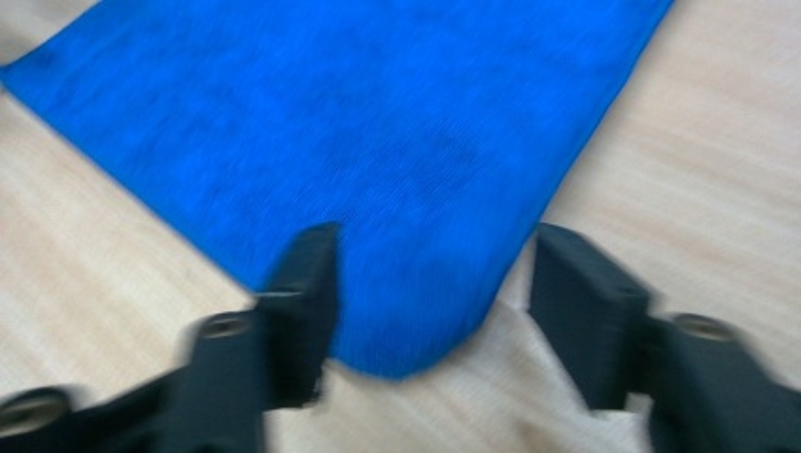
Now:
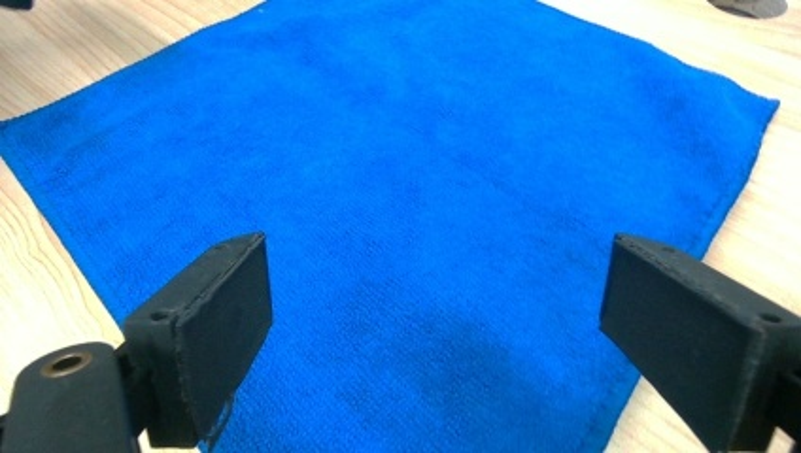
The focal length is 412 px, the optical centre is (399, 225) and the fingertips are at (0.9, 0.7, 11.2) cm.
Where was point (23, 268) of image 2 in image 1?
[52, 178]
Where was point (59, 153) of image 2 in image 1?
[58, 83]
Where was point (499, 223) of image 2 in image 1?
[455, 62]
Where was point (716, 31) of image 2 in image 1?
out of view
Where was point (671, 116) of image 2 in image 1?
out of view
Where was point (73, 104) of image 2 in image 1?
[60, 42]
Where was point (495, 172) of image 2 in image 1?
[448, 21]
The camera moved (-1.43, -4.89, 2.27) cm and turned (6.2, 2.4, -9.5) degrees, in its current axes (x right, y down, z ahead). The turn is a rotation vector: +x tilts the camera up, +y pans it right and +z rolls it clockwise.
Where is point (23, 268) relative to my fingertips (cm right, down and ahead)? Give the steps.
Same point in image 1: (52, 178)
Lens distortion: small
Corrected for the turn = (52, 178) rotated by (-6.2, -2.4, 9.5) degrees = (36, 162)
Parallax in y = 162 - 268 = -106 px
Pixels from centre = 162 - 225 = -63 px
Depth = (focal length * move down - pixels from centre * move ahead) / parallax = (412 * (-4.89) - (-63) * 2.27) / (-106) = (-2014.68 - (-143.01)) / (-106) = -1871.67 / (-106) = 17.7 cm
Right of the camera ~ -16.3 cm
Down from the camera ~ 1.9 cm
Offset = (right, down, depth) - fingertips = (-16.3, 1.9, 17.7) - (0.9, 0.7, 11.2) = (-17.2, 1.2, 6.5) cm
Would the fingertips close on that exact spot? no
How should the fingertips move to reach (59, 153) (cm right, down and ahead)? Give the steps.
Same point in image 1: (58, 83)
Lens distortion: small
Corrected for the turn = (58, 83) rotated by (-6.2, -2.4, 9.5) degrees = (67, 72)
Parallax in y = 72 - 153 = -81 px
Pixels from centre = 72 - 225 = -153 px
Depth = (focal length * move down - pixels from centre * move ahead) / parallax = (412 * (-4.89) - (-153) * 2.27) / (-81) = (-2014.68 - (-347.31)) / (-81) = -1667.37 / (-81) = 20.6 cm
Right of the camera ~ -17.2 cm
Down from the camera ~ -3.6 cm
Offset = (right, down, depth) - fingertips = (-17.2, -3.6, 20.6) - (0.9, 0.7, 11.2) = (-18.1, -4.3, 9.4) cm
Would the fingertips close on that exact spot? no
